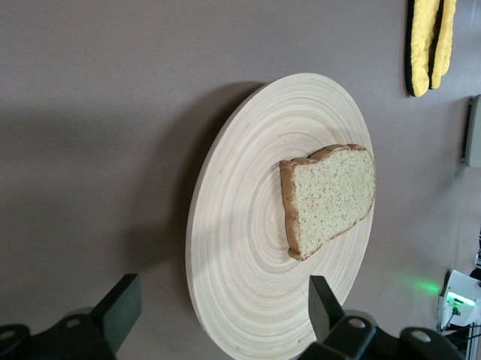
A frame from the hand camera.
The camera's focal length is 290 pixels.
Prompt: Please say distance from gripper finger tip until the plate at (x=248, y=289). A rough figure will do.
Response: I'd put it at 13 cm.

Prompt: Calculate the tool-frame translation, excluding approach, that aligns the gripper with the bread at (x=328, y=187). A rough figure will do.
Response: The gripper should go 11 cm to the right and 4 cm up.

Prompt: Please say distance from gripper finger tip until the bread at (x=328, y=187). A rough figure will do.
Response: I'd put it at 21 cm.

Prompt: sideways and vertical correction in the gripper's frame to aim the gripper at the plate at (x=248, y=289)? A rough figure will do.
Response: The in-plane displacement from the gripper axis to the plate at (x=248, y=289) amounts to 2 cm to the right and 5 cm down.

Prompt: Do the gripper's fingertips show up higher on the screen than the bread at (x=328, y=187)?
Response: No.

